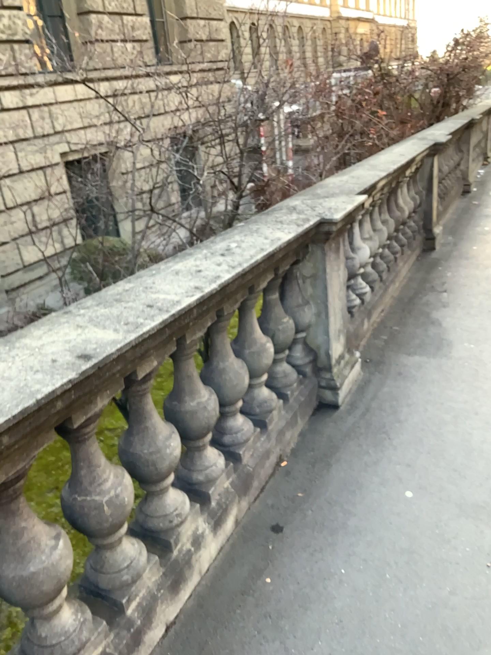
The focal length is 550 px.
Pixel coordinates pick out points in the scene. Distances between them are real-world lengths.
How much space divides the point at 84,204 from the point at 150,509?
1714 millimetres

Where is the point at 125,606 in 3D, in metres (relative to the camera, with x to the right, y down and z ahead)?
(-0.35, 0.83, 1.60)

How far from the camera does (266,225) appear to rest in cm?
236

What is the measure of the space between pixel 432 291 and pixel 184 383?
3.09 metres

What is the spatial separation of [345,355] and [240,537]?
1.26 metres

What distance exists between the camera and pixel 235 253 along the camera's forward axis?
1990 millimetres

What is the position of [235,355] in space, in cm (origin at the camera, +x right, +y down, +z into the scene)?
(-4, 15, 231)

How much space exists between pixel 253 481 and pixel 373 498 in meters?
0.50

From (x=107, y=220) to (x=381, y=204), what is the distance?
2.22 meters

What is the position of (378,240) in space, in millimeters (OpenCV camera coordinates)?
(1018, -605, 4160)

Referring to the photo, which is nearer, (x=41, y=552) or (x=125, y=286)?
(x=41, y=552)

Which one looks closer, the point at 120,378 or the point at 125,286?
the point at 120,378

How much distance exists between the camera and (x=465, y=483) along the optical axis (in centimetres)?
231

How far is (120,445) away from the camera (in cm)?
173

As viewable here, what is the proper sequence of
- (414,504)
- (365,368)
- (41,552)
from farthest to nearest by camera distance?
(365,368), (414,504), (41,552)

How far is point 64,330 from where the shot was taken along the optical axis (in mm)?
1394

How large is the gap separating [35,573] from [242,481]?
1057mm

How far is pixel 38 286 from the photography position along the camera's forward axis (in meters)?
2.53

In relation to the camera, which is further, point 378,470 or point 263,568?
point 378,470

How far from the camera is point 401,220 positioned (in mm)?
4781

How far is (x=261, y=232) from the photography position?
225 centimetres

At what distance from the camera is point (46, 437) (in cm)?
120

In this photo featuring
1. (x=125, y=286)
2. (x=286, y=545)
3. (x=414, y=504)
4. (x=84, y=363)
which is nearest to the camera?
(x=84, y=363)
